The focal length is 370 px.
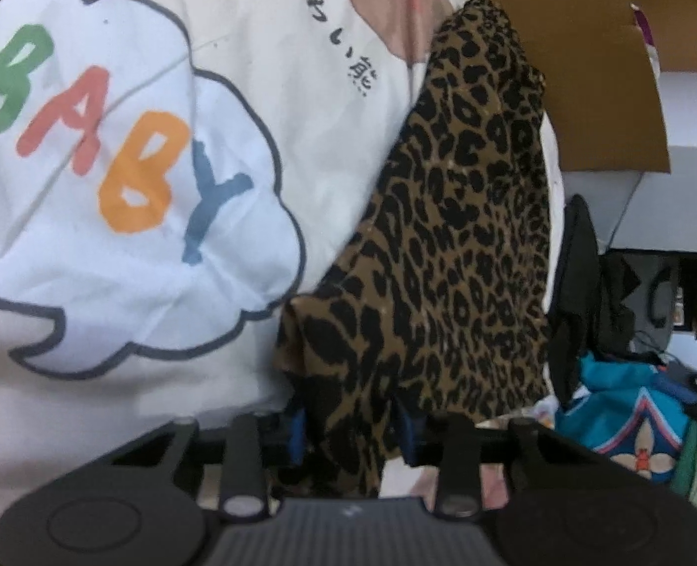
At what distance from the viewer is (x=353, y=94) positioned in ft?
0.490

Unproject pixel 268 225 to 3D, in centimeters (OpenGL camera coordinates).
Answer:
(-2.6, 1.9, -11.8)

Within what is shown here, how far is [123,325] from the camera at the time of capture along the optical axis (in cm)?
8.1

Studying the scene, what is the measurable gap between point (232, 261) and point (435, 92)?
141 millimetres

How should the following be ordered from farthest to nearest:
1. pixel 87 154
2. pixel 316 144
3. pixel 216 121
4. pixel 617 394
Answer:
pixel 617 394 > pixel 316 144 > pixel 216 121 > pixel 87 154

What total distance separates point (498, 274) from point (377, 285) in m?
0.128

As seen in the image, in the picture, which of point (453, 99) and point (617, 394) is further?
point (617, 394)

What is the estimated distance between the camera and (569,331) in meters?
0.365

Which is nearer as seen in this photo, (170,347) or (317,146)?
(170,347)

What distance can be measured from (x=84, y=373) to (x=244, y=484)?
52mm

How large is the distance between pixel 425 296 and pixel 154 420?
124mm

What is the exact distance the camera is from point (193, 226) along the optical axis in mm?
97

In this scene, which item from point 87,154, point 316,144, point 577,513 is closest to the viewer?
point 577,513

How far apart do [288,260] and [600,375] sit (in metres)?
0.502

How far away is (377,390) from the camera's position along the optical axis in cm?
13.5

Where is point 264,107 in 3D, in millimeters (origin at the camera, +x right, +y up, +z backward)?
(-30, 62, -117)

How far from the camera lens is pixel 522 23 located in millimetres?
313

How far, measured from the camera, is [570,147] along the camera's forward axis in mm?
396

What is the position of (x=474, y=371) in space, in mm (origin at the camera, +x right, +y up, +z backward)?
(76, -53, -207)

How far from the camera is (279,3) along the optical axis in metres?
0.117

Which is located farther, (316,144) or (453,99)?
(453,99)

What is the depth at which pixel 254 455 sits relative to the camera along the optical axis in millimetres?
73

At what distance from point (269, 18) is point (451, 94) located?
111 millimetres
